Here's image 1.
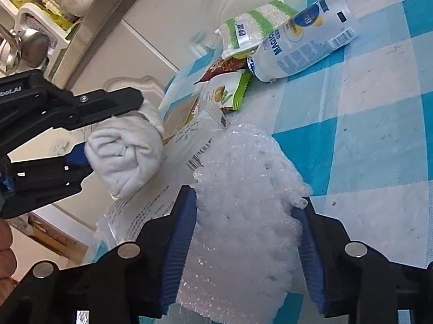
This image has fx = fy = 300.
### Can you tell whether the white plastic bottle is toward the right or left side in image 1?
Right

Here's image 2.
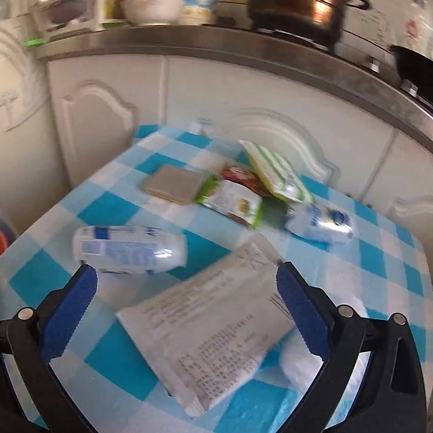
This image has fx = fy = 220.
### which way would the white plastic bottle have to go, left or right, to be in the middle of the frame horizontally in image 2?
Right

